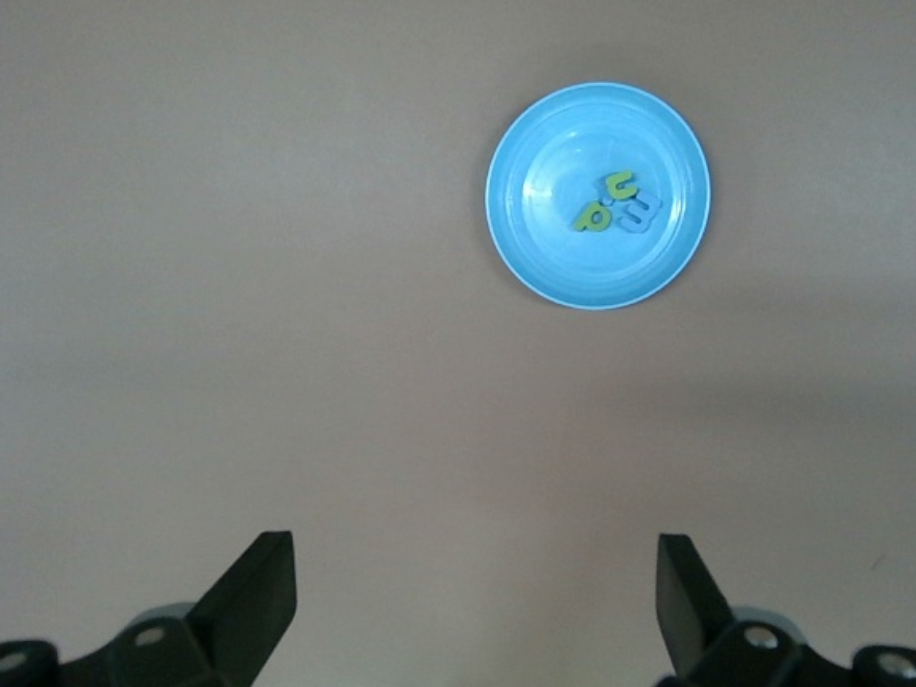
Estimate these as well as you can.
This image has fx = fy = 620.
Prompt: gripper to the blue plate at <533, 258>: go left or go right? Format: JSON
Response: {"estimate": "right"}

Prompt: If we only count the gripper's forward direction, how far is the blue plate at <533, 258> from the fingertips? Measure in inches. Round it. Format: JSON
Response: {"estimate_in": 17}

